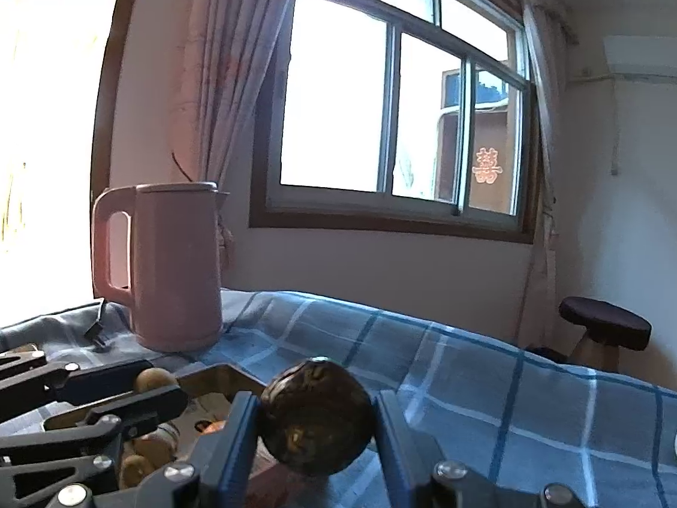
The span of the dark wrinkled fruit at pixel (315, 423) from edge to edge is 3.6 cm.
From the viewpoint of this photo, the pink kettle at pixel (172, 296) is 46.8 cm away.
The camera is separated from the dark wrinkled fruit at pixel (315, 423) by 10.7 cm.
